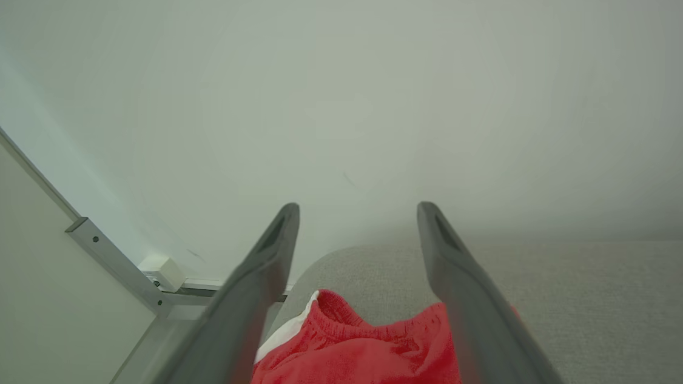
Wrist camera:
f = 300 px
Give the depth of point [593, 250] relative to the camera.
296 millimeters
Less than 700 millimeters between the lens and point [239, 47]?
yep
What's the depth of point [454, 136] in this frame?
372 millimeters
